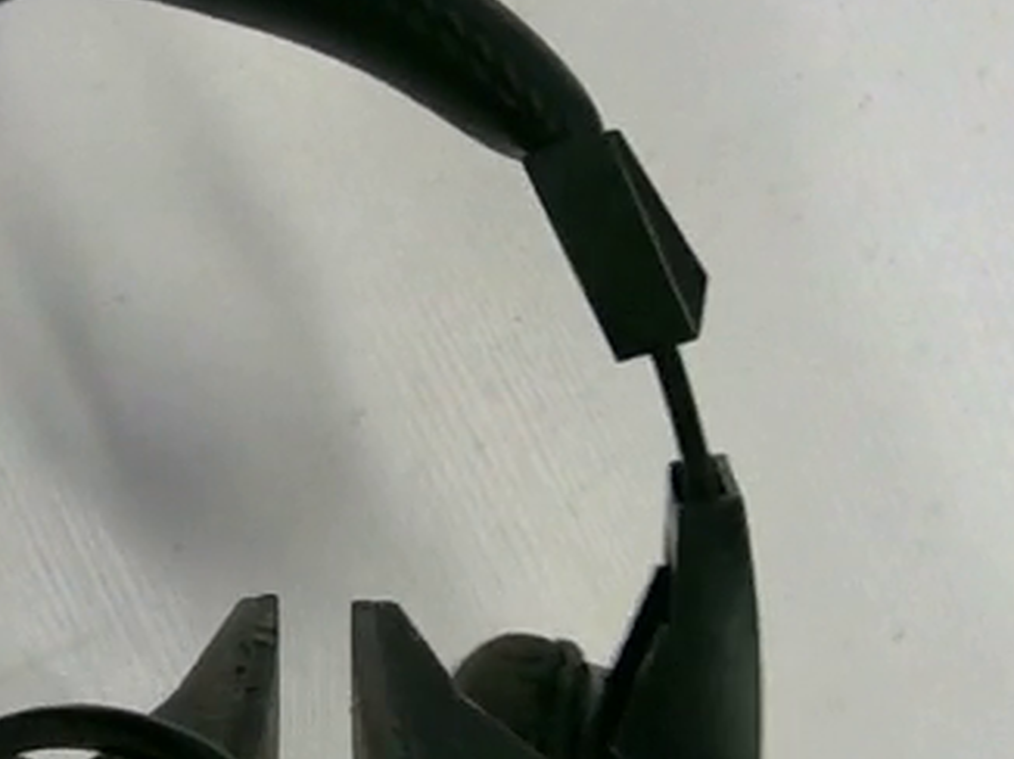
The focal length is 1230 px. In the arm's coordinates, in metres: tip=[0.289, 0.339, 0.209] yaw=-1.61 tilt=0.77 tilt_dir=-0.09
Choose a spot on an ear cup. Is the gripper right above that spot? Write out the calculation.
Ear cup: pixel (701, 636)
Spot straight below the gripper: (279, 450)
Offset right in the image ≈ 0.046 m
Offset up in the image ≈ -0.001 m
Image right, in the arm's axes = (cos(yaw), sin(yaw)) = (cos(-1.61), sin(-1.61)) = (-0.039, -0.999)
Image up, in the arm's axes = (-sin(yaw), cos(yaw)) = (0.999, -0.039)
Move = offset right × image right + offset up × image up = 0.046 × (-0.039, -0.999) + (-0.001) × (0.999, -0.039) = (-0.003, -0.046) m
Target = tip + move = (0.289, 0.339) + (-0.003, -0.046) = (0.286, 0.293) m
Length of the move = √((-0.003)² + (-0.046)²) = 0.046 m
Lined up (within 0.02 m)? 0.046 ≥ 0.02, so no
